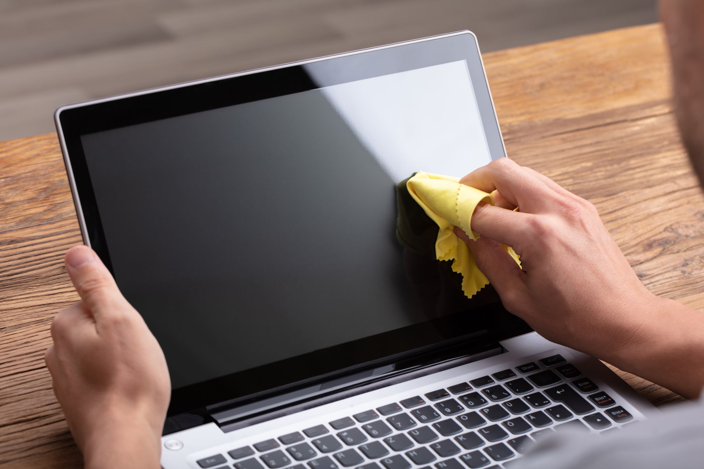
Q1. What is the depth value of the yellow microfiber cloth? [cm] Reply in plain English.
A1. Roughly 67.5 cm from the viewpoint.

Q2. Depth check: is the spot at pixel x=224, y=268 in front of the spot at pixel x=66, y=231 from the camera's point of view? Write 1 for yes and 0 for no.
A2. 1

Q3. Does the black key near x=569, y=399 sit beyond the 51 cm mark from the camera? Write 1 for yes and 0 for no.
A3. 1

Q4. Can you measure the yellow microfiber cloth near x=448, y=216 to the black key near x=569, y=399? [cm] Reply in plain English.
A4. Looks like 15.2 cm.

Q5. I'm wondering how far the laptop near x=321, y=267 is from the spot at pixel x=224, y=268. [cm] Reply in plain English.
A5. Close to 7.0 cm.

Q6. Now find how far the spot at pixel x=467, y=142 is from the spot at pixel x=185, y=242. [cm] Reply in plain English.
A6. approx 22.9 cm

